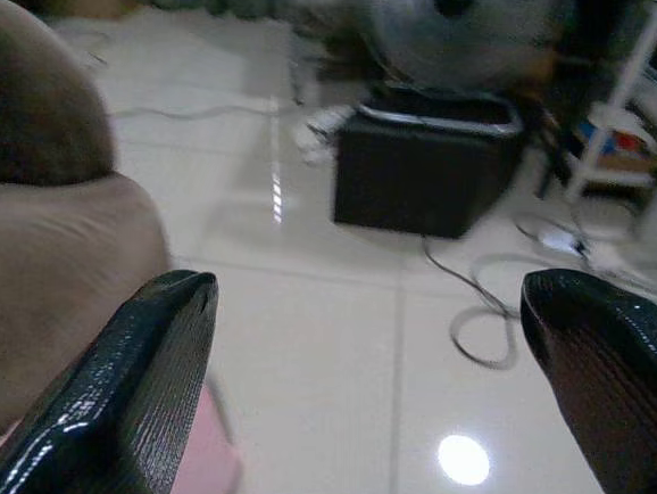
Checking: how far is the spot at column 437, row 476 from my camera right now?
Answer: about 81.0cm
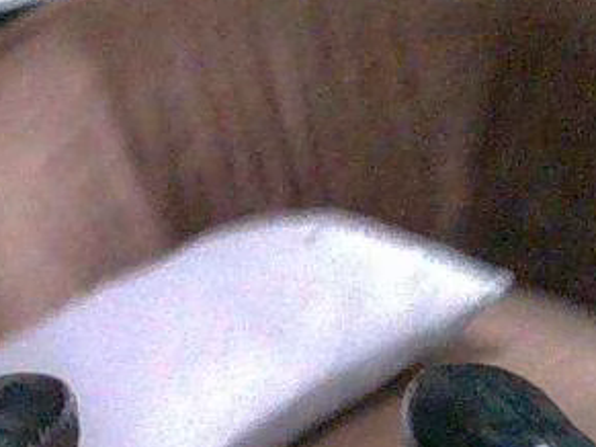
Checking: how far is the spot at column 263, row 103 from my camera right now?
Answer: about 92.5cm
